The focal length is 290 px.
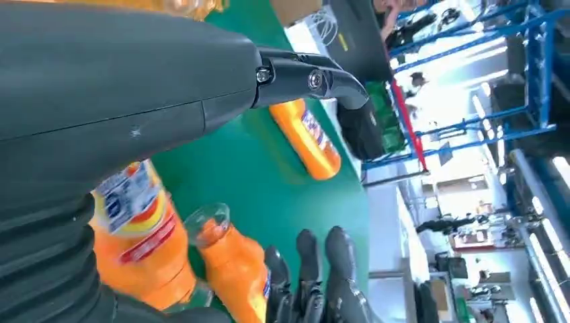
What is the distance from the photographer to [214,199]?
398mm

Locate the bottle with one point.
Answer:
[130,229]

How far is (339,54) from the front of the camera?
100.1cm

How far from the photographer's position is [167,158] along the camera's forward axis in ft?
1.125
